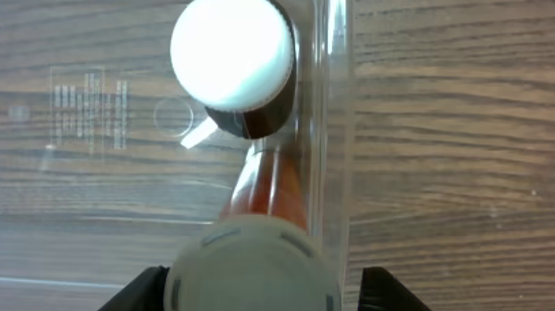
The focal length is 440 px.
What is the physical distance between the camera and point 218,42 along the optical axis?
10.2 centimetres

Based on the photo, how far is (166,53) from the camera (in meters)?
0.218

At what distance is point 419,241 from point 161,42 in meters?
0.163

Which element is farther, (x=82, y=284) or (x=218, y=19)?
(x=82, y=284)

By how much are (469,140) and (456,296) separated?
3.10 inches

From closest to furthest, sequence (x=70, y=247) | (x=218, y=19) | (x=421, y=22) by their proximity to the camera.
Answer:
(x=218, y=19) → (x=421, y=22) → (x=70, y=247)

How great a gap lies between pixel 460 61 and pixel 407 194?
0.069 meters

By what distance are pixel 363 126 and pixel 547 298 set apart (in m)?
0.124

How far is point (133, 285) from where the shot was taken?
0.083 meters

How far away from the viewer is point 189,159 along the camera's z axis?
225 mm

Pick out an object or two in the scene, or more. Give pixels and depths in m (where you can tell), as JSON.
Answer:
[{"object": "bottle", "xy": [233, 49], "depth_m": 0.102}, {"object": "orange tube", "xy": [270, 188]}]

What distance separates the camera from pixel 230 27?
101 mm

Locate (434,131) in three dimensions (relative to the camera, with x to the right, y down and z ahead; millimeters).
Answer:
(76, -12, 217)

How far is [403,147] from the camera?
219mm

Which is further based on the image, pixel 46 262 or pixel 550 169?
pixel 46 262

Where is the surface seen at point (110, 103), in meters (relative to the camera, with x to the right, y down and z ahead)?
(-0.086, -0.027, 0.223)

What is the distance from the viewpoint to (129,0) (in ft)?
0.709

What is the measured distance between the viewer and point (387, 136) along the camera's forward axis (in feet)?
0.718
